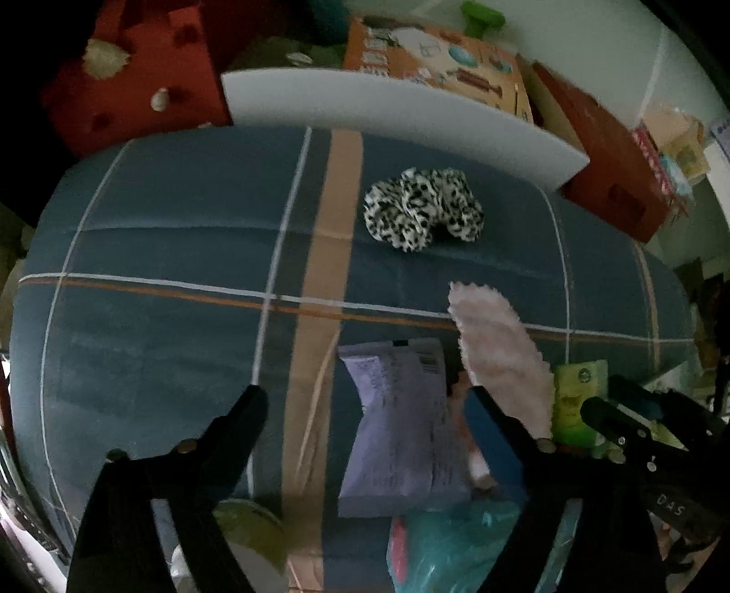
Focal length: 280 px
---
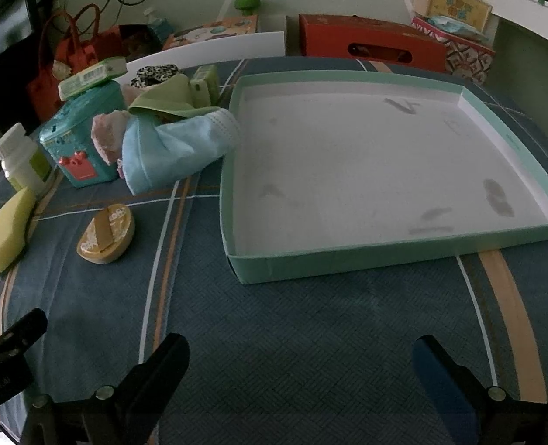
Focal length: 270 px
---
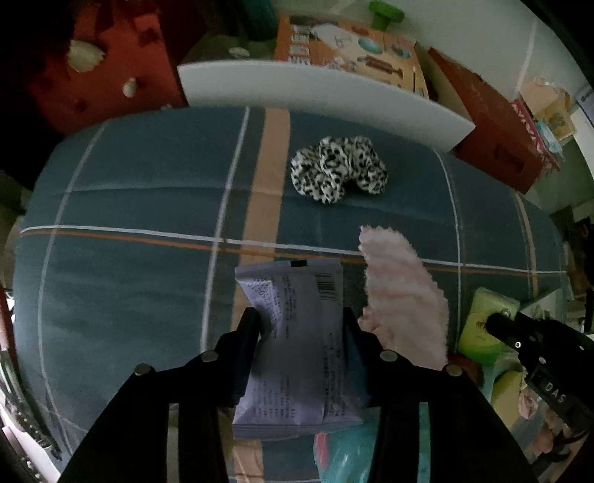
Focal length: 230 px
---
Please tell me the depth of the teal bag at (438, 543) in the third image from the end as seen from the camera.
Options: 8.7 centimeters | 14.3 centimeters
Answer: 8.7 centimeters
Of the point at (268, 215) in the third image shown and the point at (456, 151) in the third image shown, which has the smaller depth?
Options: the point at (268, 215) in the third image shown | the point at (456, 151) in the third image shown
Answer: the point at (268, 215) in the third image shown
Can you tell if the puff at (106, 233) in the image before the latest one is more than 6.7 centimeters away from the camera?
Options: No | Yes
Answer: Yes
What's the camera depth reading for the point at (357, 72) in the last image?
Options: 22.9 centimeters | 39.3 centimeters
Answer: 22.9 centimeters
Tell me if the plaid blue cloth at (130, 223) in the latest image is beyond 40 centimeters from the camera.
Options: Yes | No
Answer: No
